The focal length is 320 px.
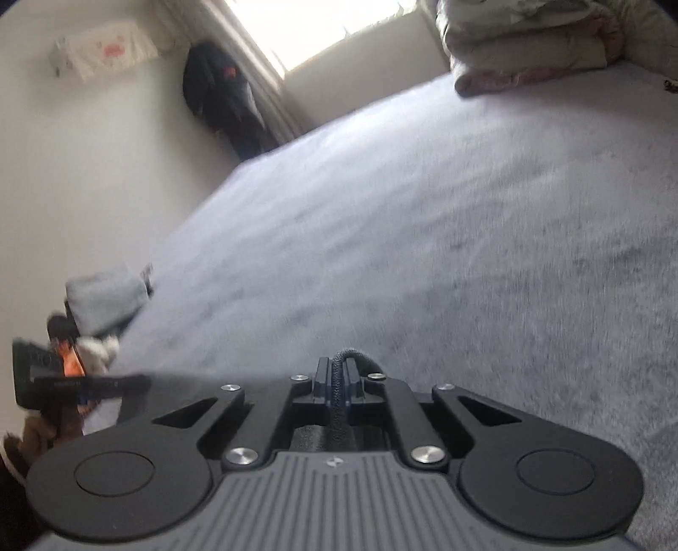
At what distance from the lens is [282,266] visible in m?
0.45

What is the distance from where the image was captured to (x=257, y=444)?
0.198 ft

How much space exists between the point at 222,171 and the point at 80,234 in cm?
130.6

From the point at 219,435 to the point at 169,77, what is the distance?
2.97 meters

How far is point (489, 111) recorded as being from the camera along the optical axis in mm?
513

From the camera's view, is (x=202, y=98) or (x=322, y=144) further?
(x=202, y=98)

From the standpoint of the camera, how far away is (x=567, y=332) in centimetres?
15.8

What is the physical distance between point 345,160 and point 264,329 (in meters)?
0.53

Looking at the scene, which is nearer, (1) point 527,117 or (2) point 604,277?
(2) point 604,277

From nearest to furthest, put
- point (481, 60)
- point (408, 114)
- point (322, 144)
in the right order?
1. point (481, 60)
2. point (408, 114)
3. point (322, 144)

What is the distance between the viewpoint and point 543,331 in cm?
17.0

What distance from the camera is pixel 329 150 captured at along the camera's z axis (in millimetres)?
938

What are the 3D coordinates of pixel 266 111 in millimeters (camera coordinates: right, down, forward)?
(-576, -1447, 2282)

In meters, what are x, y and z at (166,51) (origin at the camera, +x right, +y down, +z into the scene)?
(-1.480, -2.050, 1.868)

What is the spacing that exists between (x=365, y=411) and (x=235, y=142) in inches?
108.31

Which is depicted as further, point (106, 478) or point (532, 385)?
point (532, 385)

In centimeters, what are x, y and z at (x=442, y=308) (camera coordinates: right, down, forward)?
(8.2, 1.7, 23.5)

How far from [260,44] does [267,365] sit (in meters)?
2.84

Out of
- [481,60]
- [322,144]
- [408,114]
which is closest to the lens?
[481,60]

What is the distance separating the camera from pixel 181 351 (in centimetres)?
42.6

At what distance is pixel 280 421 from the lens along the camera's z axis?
72mm

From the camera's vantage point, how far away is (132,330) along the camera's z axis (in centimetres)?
66.4

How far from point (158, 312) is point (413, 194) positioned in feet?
1.93
